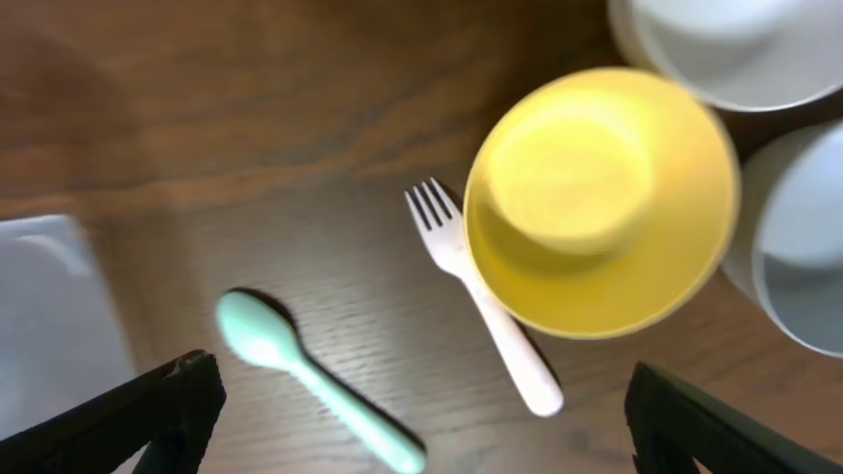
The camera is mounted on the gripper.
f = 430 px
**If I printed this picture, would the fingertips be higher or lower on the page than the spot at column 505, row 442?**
Higher.

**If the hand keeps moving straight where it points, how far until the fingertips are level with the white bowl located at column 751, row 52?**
0.16 m.

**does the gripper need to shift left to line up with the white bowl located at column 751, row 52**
No.

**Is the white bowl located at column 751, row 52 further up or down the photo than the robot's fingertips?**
Up.

